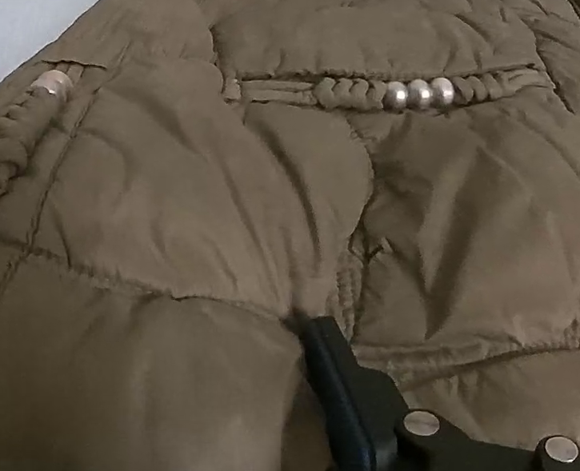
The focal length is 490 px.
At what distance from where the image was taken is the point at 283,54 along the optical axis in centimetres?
17.3

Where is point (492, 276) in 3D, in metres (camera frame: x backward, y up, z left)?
(-0.130, -0.012, -0.057)

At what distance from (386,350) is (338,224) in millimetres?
39

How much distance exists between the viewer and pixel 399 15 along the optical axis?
0.20 meters

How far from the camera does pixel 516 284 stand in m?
0.13

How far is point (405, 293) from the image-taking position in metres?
0.13

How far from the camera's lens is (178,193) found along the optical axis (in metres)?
0.12

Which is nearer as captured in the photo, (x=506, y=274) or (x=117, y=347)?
(x=117, y=347)

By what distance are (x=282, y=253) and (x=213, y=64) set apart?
0.271 ft

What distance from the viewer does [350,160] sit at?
0.511ft

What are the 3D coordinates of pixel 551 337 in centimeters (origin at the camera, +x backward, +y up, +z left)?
(-12.0, -2.8, -7.3)

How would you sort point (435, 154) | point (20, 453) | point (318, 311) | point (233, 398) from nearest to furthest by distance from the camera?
point (20, 453) → point (233, 398) → point (318, 311) → point (435, 154)

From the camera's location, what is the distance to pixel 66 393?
0.247 feet

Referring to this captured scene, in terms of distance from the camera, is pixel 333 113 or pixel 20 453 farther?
pixel 333 113

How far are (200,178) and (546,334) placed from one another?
0.10 meters

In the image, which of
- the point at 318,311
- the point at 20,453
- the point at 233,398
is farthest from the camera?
the point at 318,311

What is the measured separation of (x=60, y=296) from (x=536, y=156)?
0.15 metres

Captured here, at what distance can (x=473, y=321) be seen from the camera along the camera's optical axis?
0.12 meters

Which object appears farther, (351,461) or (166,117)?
(166,117)

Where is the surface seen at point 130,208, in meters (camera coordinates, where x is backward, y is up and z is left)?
(-0.108, 0.006, 0.036)

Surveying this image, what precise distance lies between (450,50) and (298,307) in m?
0.13

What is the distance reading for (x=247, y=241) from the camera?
0.12m

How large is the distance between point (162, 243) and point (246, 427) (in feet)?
0.15
